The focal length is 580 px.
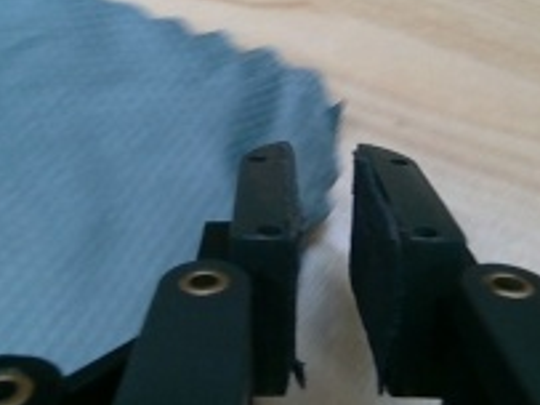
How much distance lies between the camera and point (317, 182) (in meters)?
0.111

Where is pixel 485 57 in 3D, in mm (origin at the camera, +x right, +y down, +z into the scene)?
(54, -37, 143)

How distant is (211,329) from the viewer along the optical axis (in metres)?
0.061

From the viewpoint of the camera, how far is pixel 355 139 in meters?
0.129

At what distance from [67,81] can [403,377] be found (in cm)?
8.5

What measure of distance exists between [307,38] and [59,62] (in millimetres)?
60

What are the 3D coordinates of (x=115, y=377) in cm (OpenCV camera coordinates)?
(-1.7, 1.9, 6.4)

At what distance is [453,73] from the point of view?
141 mm

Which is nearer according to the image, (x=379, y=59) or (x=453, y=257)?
(x=453, y=257)

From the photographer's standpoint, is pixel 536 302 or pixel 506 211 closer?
pixel 536 302

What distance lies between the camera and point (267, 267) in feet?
0.243

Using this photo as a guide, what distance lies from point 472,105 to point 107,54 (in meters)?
0.085

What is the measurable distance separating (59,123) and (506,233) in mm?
94

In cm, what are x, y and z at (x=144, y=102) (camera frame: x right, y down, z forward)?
(-2.4, -1.9, 11.2)

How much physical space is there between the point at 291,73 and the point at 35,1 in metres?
0.070

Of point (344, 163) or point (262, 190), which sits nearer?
point (262, 190)

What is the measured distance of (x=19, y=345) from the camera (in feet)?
0.305

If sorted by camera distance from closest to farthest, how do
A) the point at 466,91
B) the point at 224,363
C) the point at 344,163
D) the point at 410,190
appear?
the point at 224,363, the point at 410,190, the point at 344,163, the point at 466,91

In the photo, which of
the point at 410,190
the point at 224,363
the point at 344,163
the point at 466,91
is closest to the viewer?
the point at 224,363

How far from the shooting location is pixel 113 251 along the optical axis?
0.324ft

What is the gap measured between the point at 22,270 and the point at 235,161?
0.041 m

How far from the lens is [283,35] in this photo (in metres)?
0.146

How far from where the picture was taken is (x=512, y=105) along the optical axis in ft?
0.449
